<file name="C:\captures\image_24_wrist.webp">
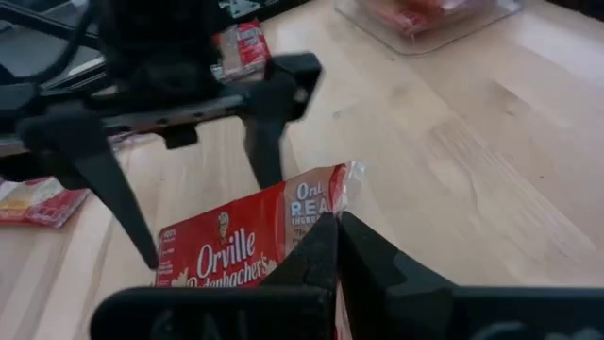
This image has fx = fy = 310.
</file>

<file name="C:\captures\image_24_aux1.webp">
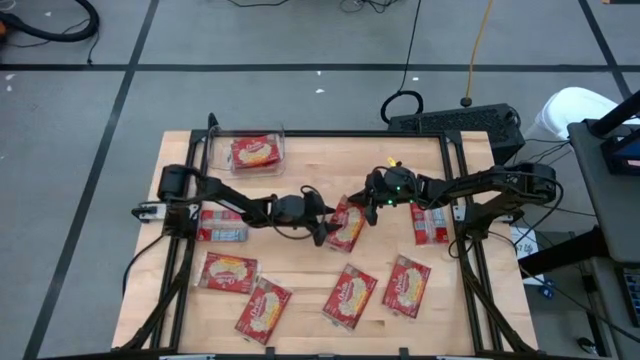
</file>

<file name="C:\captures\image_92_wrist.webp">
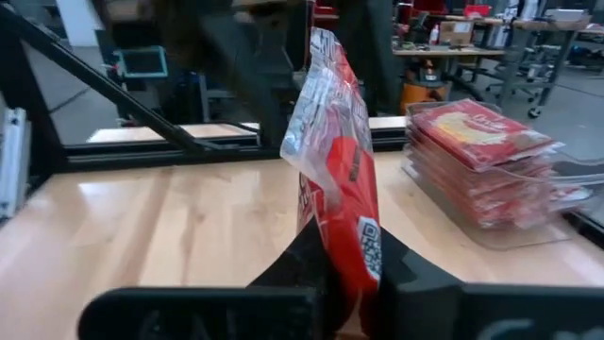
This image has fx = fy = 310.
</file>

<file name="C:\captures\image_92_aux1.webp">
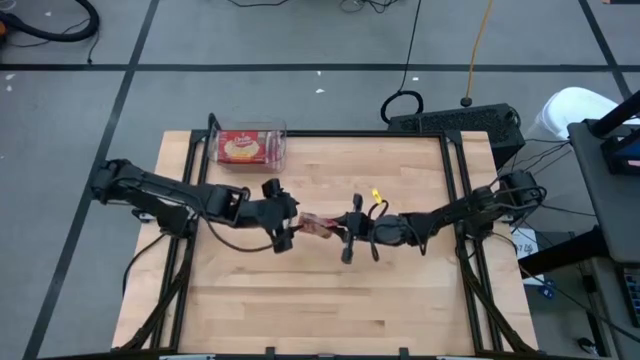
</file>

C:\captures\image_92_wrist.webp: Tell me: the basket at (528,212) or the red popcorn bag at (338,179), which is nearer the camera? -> the red popcorn bag
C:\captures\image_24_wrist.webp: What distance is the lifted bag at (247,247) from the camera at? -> 136 mm
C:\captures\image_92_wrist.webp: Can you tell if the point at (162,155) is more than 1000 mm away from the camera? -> no
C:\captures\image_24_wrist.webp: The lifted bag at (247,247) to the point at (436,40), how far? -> 298 mm
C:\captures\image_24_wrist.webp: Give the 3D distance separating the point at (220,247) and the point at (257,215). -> 26 mm
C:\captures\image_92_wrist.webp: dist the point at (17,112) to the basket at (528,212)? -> 676 mm
